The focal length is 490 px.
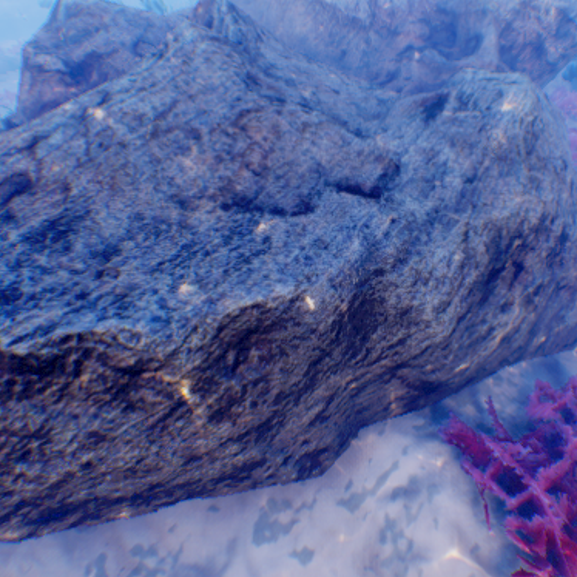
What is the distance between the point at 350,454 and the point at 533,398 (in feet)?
7.00

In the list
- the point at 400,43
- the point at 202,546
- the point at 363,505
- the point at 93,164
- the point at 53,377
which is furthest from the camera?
the point at 400,43

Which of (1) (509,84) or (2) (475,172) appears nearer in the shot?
(2) (475,172)

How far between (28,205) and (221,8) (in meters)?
3.56

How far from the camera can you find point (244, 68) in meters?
5.33

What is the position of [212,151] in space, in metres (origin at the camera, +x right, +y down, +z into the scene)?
(-0.68, -1.27, 4.60)

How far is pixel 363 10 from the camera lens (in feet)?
29.5

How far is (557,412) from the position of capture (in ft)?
16.7

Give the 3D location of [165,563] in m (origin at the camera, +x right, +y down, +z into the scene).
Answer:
(-1.11, 2.59, 5.12)

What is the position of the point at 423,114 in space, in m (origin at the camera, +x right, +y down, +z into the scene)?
(1.56, -2.00, 5.37)

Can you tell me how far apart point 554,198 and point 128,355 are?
14.9ft

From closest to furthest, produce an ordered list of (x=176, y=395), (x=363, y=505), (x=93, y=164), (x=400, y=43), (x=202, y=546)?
(x=176, y=395), (x=93, y=164), (x=363, y=505), (x=202, y=546), (x=400, y=43)

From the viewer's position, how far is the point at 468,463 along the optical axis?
4639 mm

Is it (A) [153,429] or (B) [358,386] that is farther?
(B) [358,386]

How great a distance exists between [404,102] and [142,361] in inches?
170

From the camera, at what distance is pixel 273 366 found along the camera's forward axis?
3.96 metres

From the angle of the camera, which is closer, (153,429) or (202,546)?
(153,429)

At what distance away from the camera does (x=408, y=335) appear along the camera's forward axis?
14.0ft

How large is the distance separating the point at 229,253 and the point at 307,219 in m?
0.74

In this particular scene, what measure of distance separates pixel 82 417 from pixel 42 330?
0.68 metres

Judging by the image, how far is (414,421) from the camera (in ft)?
17.0

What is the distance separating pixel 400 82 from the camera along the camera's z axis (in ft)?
26.5

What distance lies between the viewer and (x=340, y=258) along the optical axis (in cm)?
381
